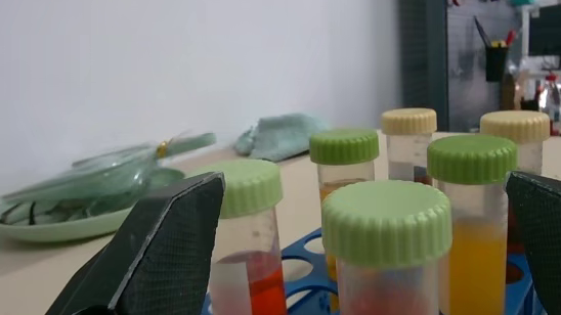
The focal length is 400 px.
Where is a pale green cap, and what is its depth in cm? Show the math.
Location: (385, 223)
Endpoints: (322, 224), (450, 224)
Span in the image = 450 − 322 = 128 px
Physical span ≈ 3.3 cm
Depth = focal length × physical span / span in the image = 400 × 3.3 / 128 = 10.3 cm
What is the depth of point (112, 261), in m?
0.061
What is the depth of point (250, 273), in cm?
13.5
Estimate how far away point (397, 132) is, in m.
0.246
